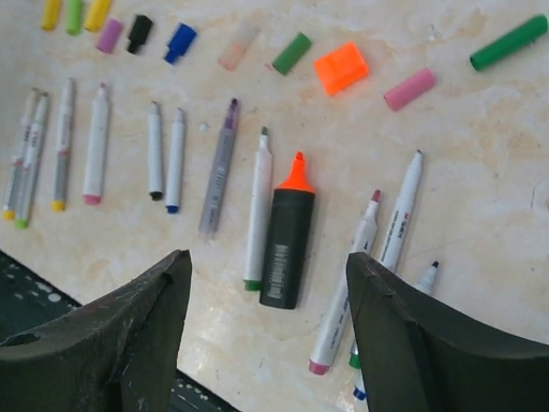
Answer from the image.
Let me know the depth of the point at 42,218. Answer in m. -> 0.373 m
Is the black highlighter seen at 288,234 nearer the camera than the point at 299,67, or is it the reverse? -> the black highlighter seen at 288,234
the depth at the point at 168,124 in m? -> 0.339 m
